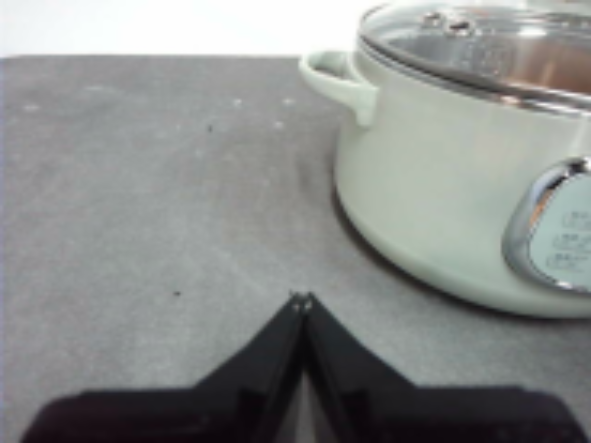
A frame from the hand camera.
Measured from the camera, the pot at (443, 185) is 0.218 m away.
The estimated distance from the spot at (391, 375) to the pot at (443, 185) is 0.154 m.
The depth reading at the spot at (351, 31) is 0.703 m.
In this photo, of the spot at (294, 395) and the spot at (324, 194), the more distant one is the spot at (324, 194).
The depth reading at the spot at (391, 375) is 0.084 m.
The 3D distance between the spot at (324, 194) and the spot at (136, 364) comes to 0.204 m.
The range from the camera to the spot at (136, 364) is 0.230 m.
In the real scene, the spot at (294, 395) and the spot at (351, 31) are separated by 0.693 m, point to point.
